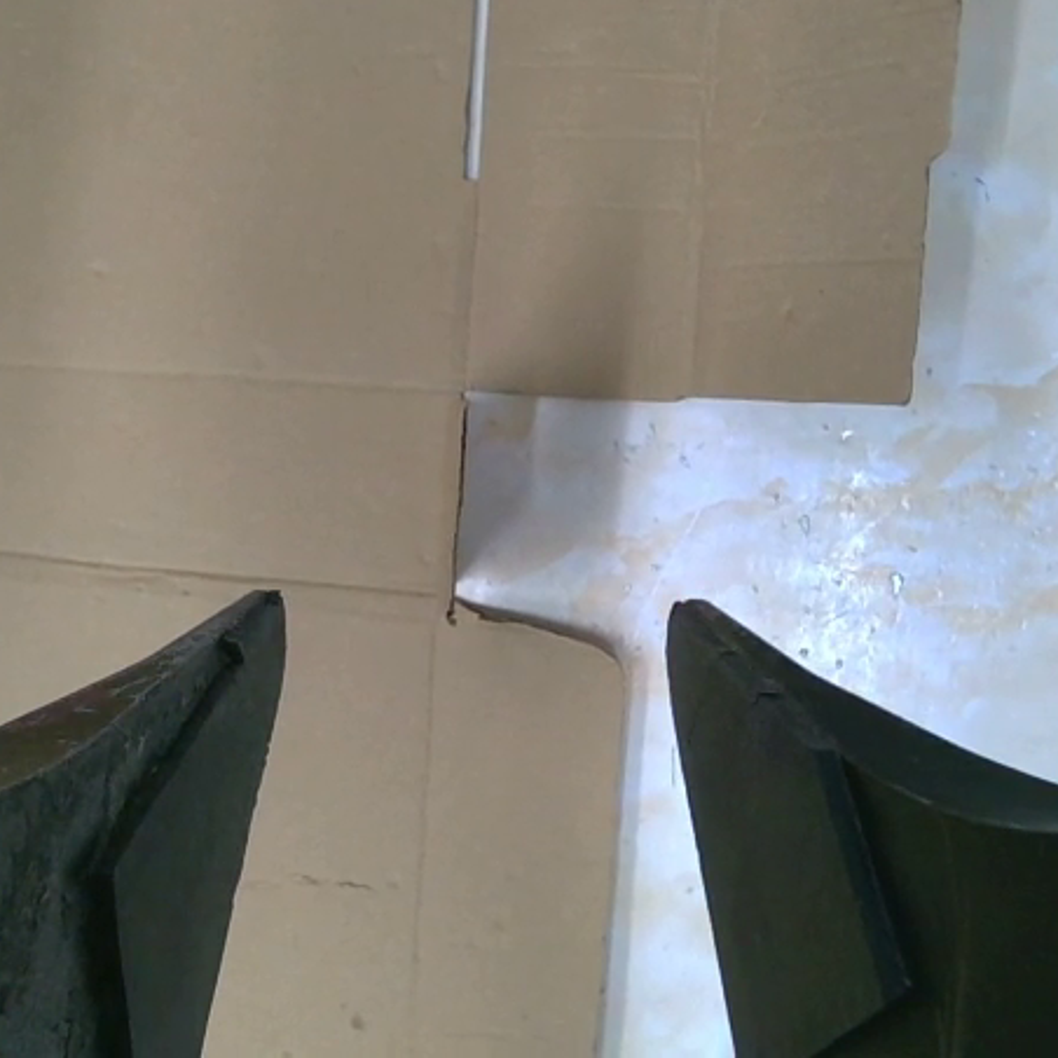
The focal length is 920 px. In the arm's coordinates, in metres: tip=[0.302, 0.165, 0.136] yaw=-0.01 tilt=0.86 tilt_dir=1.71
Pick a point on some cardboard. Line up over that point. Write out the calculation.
Cardboard: pixel (92, 239)
Going straight down, the gripper lands at: (540, 564)
Gap right in the image ≈ -0.140 m
Gap up in the image ≈ 0.098 m
Image right, in the arm's axes = (cos(yaw), sin(yaw)) = (cos(-0.01), sin(-0.01)) = (1.000, -0.010)
Image up, in the arm's axes = (-sin(yaw), cos(yaw)) = (0.010, 1.000)
Move = gap right × image right + gap up × image up = -0.140 × (1.000, -0.010) + 0.098 × (0.010, 1.000) = (-0.139, 0.099) m
Target = tip + move = (0.302, 0.165) + (-0.139, 0.099) = (0.163, 0.264) m
Length of the move = √((-0.139)² + 0.099²) = 0.171 m
Lined up already (within 0.02 m)? 0.171 ≥ 0.02, so no
